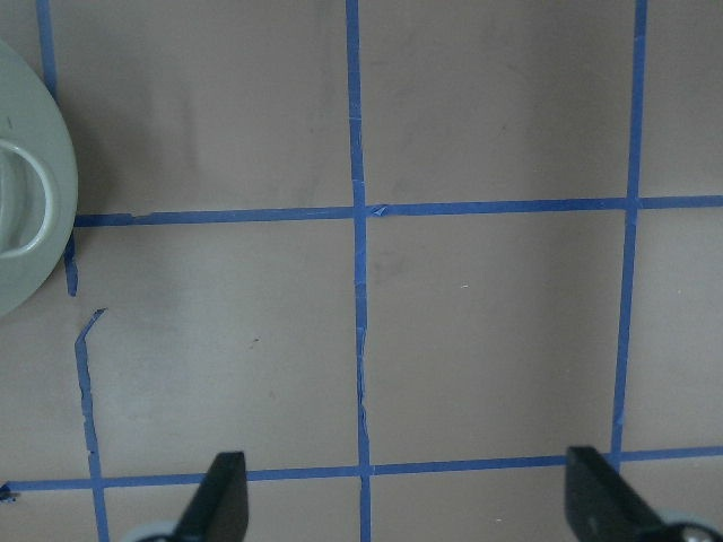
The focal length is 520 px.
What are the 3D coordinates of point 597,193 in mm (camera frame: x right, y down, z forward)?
(197, -64, 450)

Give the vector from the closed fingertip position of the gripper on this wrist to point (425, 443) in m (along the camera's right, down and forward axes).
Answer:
(0.042, 0.103, 0.325)

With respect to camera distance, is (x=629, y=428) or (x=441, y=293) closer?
(x=441, y=293)

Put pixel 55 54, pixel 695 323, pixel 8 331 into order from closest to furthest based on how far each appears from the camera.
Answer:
pixel 55 54, pixel 8 331, pixel 695 323

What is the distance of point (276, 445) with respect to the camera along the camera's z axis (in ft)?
1.567

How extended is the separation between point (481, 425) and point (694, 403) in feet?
0.668

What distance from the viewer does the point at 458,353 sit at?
47.0cm

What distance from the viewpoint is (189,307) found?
45.1 centimetres

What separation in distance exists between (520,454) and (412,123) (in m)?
0.319

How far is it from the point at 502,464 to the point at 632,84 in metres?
0.357

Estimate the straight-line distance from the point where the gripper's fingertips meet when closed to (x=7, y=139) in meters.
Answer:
0.299

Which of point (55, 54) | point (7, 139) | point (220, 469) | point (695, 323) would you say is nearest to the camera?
point (220, 469)

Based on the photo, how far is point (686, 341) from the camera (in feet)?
1.571

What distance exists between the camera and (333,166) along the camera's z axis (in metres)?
0.435

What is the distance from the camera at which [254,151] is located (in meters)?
0.430

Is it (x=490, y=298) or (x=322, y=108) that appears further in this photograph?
(x=490, y=298)

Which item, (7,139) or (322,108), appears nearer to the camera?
(7,139)

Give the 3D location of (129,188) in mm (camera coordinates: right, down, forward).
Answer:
(-197, -66, 430)

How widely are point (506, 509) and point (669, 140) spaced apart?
36.8cm

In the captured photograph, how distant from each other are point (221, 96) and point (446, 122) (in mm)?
184

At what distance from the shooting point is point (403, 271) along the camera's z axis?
1.490 ft

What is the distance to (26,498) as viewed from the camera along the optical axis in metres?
0.475

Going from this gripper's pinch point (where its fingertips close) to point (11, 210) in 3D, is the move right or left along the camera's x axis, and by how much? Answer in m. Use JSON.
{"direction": "left", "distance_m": 0.231}

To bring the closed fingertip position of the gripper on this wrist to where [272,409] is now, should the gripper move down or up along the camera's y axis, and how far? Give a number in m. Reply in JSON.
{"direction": "down", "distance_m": 0.068}

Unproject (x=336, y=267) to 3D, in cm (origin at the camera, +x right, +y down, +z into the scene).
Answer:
(-2.8, 0.0, 45.1)

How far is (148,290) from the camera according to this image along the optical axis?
1.463 ft

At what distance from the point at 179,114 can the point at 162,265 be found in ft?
0.414
